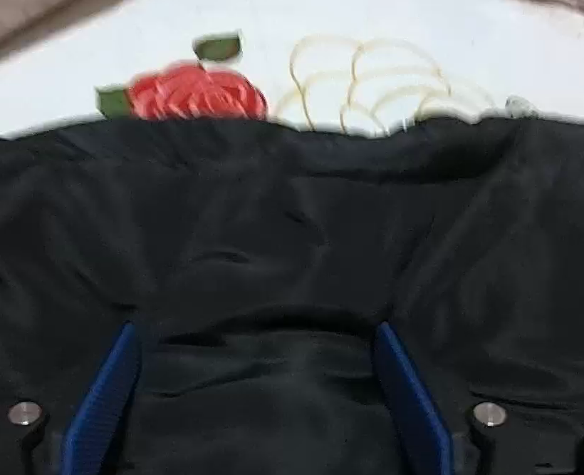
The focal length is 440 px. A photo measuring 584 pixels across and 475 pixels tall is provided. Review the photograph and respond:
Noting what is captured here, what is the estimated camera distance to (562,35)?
1.339 ft

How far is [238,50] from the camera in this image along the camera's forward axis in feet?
0.956

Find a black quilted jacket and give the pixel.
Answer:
[261,235]

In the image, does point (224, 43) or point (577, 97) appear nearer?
point (224, 43)

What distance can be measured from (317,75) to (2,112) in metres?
0.218

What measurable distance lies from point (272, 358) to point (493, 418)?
58mm

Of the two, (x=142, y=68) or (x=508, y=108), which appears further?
(x=508, y=108)

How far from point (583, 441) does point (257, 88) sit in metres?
0.262

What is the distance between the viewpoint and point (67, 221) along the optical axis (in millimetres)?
127

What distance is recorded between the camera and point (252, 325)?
0.115 metres

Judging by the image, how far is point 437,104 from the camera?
29.4cm

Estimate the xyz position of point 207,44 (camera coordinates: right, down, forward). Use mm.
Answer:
(-59, -139, 291)

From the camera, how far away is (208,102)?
0.262 meters

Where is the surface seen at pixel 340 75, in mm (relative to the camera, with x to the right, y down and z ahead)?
(35, -112, 292)

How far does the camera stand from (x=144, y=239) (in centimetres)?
12.7

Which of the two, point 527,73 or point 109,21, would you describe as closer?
point 109,21

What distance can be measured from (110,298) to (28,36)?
28.0cm

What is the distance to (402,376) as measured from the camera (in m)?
0.093
